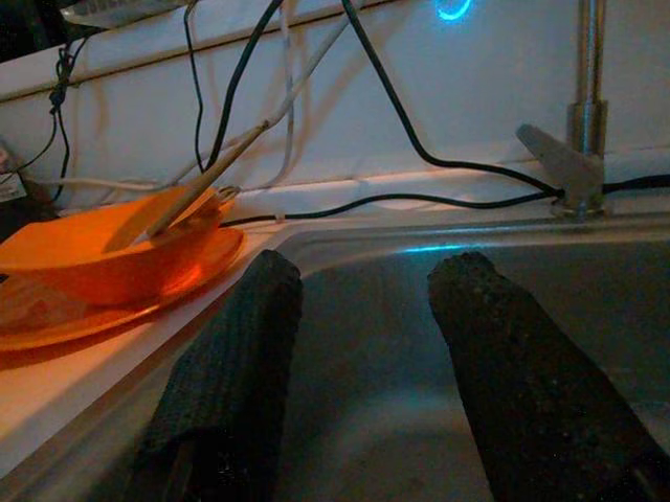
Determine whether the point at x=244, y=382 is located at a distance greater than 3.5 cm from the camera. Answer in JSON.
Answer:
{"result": true}
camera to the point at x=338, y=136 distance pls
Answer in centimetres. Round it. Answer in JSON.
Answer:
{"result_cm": 43}
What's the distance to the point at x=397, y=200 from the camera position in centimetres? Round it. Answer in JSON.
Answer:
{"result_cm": 42}
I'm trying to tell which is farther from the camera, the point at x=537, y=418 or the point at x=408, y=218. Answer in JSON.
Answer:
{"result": "point at x=408, y=218"}
